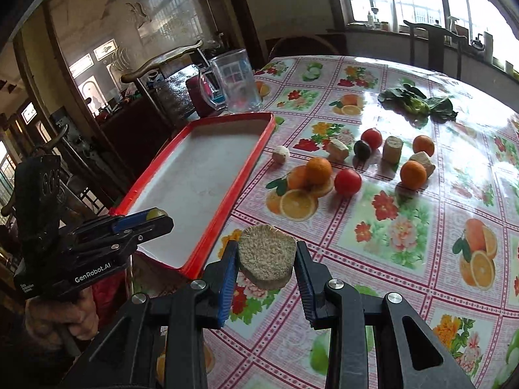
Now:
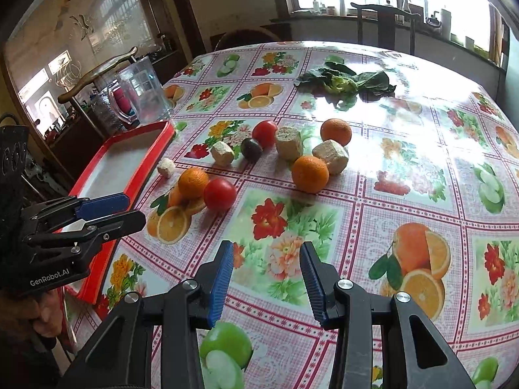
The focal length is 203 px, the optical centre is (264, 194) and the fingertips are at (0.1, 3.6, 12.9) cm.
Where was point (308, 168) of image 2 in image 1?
[415, 171]
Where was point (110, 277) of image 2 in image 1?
[218, 252]
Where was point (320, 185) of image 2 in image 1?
[419, 184]
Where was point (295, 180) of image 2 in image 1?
[403, 178]
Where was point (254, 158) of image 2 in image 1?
[365, 157]
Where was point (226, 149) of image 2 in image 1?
[344, 146]
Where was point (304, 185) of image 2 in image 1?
[410, 183]
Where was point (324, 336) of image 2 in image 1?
[429, 292]
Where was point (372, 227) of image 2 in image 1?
[451, 218]
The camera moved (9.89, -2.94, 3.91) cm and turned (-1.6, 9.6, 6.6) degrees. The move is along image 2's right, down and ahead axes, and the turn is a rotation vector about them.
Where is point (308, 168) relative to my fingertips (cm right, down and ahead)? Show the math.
In image 1: (415, 171)
Lens distortion: too large to triangulate
Depth ≈ 17.5 cm
Right of the camera = (x - centre x) × depth / focal length = (308 - 264) × 17.5 / 203 = 3.8 cm
Down from the camera = (y - centre y) × depth / focal length = (168 - 194) × 17.5 / 203 = -2.2 cm
From the fingertips = (right, down, depth) - fingertips = (3.8, -2.2, 17.5) - (0.1, 3.6, 12.9) = (3.7, -5.8, 4.6) cm
If I closed now, would that point be between the fingertips? no
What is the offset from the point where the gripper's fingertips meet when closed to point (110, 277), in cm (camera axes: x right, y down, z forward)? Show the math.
In image 1: (218, 252)
Lens distortion: too large to triangulate
Depth ≈ 17.0 cm
Right of the camera ≈ -18.0 cm
Down from the camera ≈ 9.7 cm
From the fingertips = (right, down, depth) - fingertips = (-18.0, 9.7, 17.0) - (0.1, 3.6, 12.9) = (-18.1, 6.1, 4.1) cm
If I closed now, would that point be between the fingertips? no
